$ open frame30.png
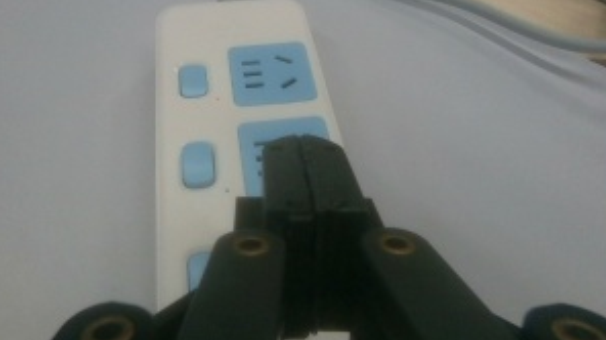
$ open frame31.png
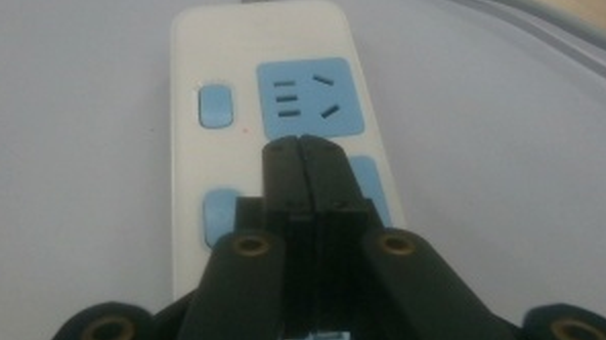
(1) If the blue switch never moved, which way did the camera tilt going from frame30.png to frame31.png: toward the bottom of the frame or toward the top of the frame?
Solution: Toward the bottom of the frame.
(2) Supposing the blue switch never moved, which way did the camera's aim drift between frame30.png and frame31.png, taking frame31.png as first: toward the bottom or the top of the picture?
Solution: The top.
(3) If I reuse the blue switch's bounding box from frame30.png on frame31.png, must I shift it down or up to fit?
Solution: Up.
